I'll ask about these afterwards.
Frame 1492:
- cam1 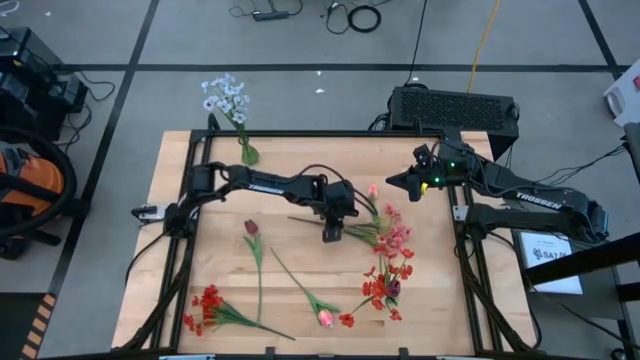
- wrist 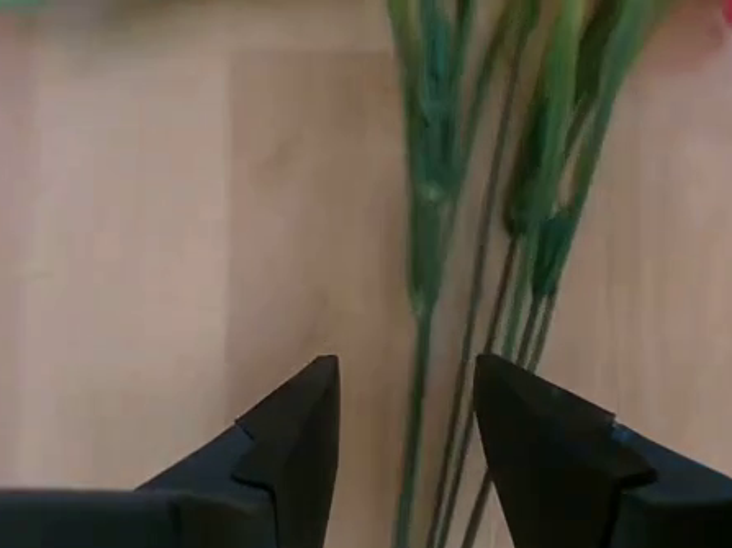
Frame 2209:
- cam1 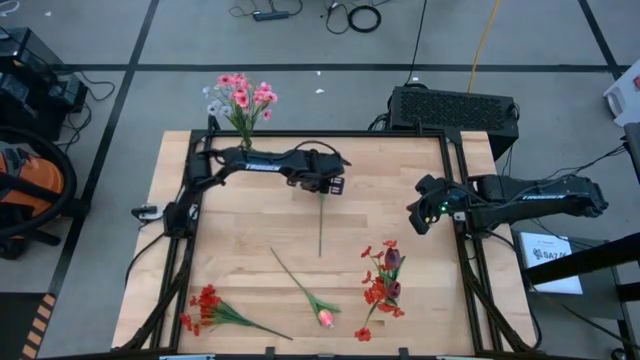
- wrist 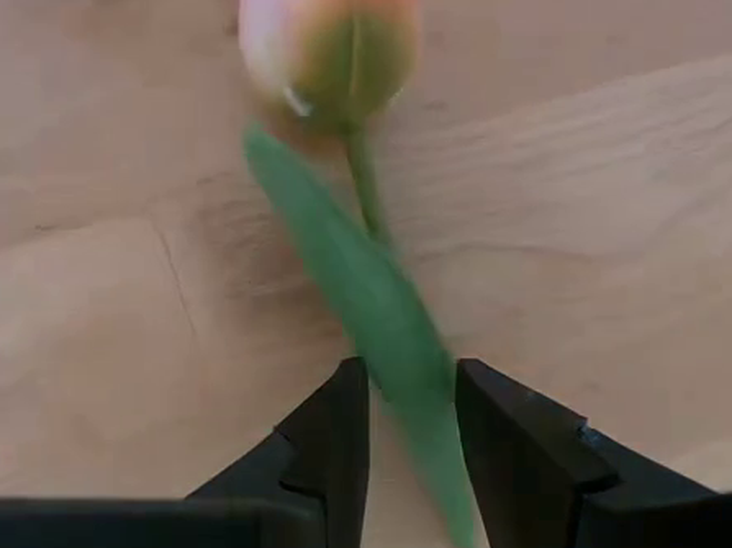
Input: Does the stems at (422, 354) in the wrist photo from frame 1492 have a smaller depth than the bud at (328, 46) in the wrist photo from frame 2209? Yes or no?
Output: No
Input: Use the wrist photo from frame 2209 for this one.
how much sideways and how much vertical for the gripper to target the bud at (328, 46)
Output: Left by 0.6 in, up by 2.6 in
